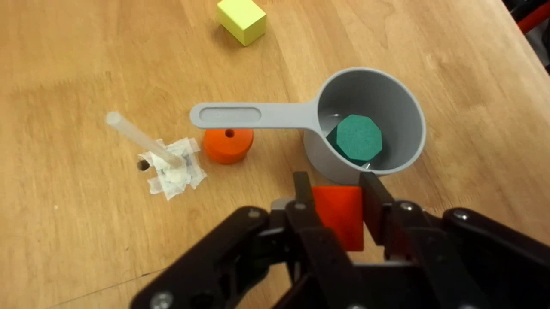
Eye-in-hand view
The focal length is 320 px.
I wonder if the yellow block at (242, 21) is further away from the camera than the red cube at (342, 218). yes
Any idea how far the spot at pixel (374, 281) is from the pot at (390, 101)? approximately 195 millimetres
Can you tell how far the pot at (390, 101) is from the camera? approximately 255 millimetres
How far away does the pale rod at (137, 136) sit from the point where this was shot? approximately 177 millimetres
Distance of the spot at pixel (270, 233) relative to the spot at pixel (395, 225)? approximately 47 millimetres
